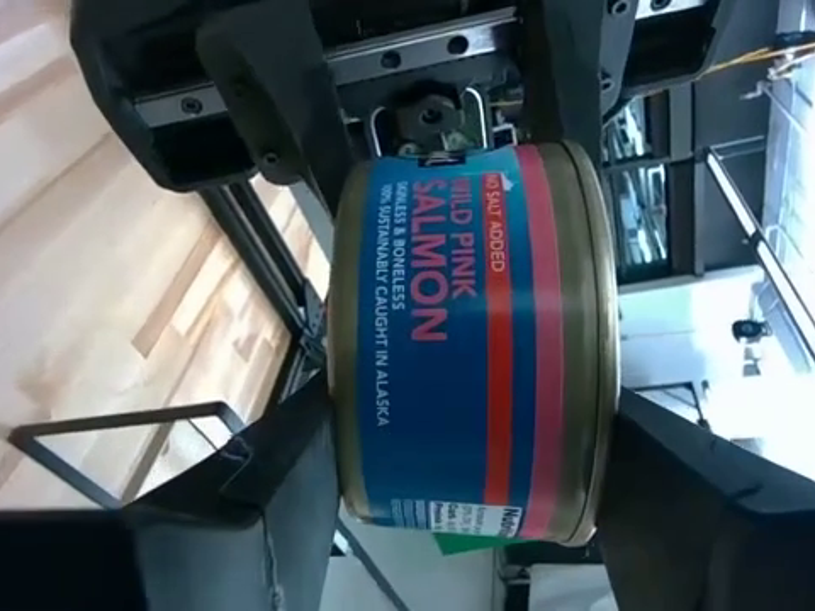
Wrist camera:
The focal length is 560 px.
<question>I want to know how far the blue-and-red-labelled tin is from the camera.</question>
<answer>Around 8.7 centimetres.</answer>
<question>the blue-and-red-labelled tin broader than 3.4 centimetres
True or false?</question>
<answer>True.</answer>
<question>Sanity check: how long is the blue-and-red-labelled tin really?</question>
<answer>Around 6.7 centimetres.</answer>
